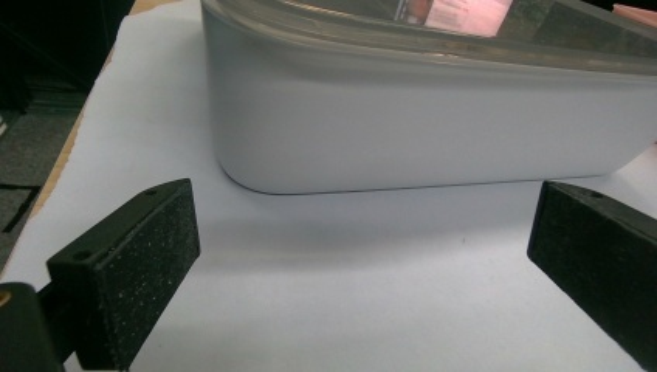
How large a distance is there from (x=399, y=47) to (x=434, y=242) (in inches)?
3.45

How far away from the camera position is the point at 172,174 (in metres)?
0.158

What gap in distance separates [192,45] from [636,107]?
0.952 feet

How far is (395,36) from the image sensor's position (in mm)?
115

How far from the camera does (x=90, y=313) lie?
57 millimetres

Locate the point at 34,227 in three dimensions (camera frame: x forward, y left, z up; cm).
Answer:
(12.3, 10.8, -1.6)

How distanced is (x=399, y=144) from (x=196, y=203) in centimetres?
9.3

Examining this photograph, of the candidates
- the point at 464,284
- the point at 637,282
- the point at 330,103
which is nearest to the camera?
the point at 637,282

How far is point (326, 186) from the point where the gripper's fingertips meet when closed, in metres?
0.046

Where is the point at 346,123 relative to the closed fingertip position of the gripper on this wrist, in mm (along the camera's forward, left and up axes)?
(18, 3, 31)

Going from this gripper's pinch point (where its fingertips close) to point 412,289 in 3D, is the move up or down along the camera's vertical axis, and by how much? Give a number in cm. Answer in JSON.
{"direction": "down", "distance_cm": 3.5}

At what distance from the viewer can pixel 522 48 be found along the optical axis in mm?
137

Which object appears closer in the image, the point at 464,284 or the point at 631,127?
the point at 464,284

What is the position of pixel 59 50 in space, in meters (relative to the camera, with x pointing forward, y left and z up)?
(1.147, 0.921, 0.464)

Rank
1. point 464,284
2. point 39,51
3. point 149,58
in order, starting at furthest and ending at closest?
1. point 39,51
2. point 149,58
3. point 464,284

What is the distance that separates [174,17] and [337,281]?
0.281 meters

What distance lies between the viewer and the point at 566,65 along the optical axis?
142 mm

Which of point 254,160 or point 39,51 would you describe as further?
point 39,51

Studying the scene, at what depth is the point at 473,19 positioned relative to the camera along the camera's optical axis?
0.299 m

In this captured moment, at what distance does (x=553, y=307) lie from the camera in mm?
143

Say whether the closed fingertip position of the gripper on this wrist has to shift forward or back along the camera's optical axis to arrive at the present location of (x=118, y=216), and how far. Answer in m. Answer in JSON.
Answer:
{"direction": "back", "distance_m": 0.041}

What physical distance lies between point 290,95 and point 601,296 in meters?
0.101

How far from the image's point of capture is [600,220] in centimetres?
7.0

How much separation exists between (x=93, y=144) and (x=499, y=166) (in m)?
0.211

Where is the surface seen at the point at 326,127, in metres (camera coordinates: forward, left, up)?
(0.129, 0.000, 0.022)

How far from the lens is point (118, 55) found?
0.227m

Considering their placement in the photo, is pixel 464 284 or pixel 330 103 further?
pixel 464 284
